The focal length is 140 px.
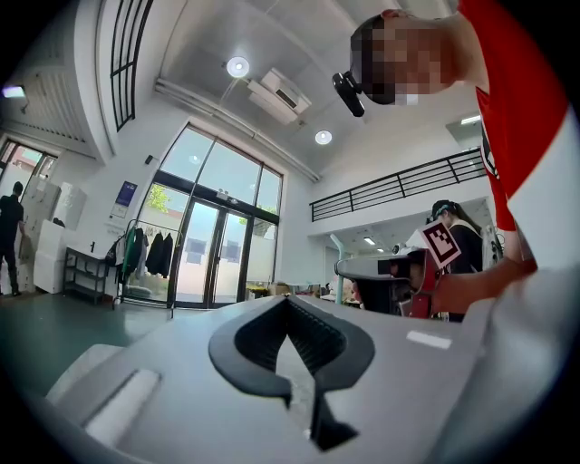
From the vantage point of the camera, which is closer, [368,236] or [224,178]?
[224,178]

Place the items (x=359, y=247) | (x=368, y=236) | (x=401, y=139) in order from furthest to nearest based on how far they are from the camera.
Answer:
1. (x=359, y=247)
2. (x=368, y=236)
3. (x=401, y=139)

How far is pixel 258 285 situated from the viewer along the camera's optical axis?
3518 mm

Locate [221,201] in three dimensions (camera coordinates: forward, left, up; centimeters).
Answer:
(317.4, 164.6, 71.1)

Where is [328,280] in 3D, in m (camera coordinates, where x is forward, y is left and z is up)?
(5.328, -1.679, -2.082)

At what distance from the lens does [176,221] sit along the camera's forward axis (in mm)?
2402

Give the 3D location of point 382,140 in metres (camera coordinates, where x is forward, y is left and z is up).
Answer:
(3.529, -3.171, 3.014)

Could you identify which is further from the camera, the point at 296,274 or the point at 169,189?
the point at 296,274

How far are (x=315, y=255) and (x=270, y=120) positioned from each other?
16.726 ft

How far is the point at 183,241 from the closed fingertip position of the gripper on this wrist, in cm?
321.6

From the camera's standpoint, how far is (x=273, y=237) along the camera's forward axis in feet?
13.654

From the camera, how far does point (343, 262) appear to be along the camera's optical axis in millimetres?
176

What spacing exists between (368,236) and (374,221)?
5.322 ft

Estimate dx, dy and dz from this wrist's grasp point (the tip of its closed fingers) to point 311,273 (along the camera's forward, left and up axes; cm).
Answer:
(457.7, -82.5, -147.9)

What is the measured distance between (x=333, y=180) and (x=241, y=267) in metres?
4.231

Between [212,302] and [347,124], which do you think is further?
[347,124]

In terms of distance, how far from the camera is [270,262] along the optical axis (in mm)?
3931

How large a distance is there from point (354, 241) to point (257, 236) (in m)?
4.277

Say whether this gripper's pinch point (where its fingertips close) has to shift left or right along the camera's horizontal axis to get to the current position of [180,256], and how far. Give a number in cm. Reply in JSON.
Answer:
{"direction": "left", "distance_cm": 221.4}

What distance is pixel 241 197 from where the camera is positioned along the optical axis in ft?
11.943

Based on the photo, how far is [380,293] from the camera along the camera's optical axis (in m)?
0.162

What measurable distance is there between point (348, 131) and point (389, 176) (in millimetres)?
2448

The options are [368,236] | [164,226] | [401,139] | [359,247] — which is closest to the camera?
[164,226]

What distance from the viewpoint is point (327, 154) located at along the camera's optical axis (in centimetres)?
512.8

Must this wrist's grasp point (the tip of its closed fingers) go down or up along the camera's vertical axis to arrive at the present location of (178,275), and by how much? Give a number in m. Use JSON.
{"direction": "down", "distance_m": 0.858}

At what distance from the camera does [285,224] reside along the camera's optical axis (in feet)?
13.921

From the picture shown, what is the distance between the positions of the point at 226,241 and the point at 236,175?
6.297 ft
